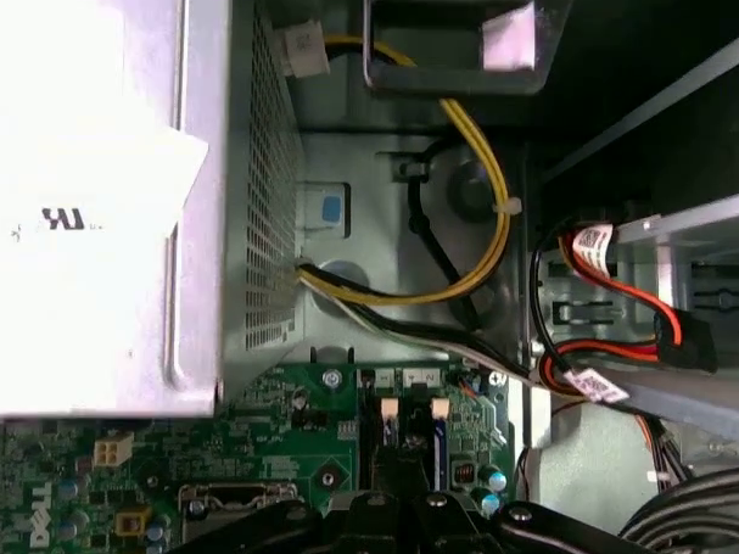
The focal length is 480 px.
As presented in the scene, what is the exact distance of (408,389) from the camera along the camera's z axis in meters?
0.212

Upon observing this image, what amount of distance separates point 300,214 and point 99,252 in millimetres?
143

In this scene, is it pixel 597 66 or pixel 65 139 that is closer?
pixel 65 139

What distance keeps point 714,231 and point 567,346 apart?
0.066 m

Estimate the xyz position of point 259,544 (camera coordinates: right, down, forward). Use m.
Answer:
(-0.020, 0.049, 0.088)

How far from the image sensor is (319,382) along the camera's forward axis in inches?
8.34

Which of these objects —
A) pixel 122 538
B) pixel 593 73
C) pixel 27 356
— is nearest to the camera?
pixel 27 356

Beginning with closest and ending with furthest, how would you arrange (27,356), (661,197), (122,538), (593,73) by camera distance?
(27,356) → (661,197) → (593,73) → (122,538)

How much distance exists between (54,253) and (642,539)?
0.197 metres

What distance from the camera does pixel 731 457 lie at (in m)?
0.166

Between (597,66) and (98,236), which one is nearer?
(98,236)

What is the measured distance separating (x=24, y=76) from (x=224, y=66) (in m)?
0.030

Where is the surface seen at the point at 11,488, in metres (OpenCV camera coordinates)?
(-0.152, 0.090, 0.202)

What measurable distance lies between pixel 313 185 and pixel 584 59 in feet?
0.409

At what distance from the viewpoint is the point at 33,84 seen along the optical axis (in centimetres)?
7.3

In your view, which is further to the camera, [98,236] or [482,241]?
[482,241]

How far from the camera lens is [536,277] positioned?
166mm

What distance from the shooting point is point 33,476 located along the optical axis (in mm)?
202

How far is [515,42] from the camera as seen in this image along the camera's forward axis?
0.081 meters

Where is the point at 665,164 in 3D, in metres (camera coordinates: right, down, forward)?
(0.086, -0.033, 0.139)

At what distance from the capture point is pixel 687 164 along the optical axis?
13.0 centimetres

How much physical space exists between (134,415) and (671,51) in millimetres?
170

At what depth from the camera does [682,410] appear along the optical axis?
4.79 inches
